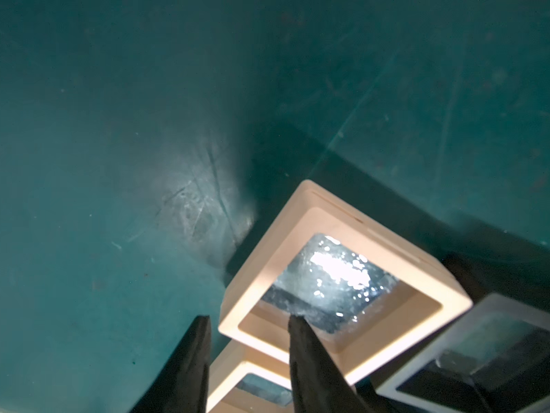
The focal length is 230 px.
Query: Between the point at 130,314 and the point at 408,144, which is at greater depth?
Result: the point at 130,314
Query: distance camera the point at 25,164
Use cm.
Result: 8 cm
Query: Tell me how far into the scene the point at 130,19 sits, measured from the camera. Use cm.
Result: 6 cm
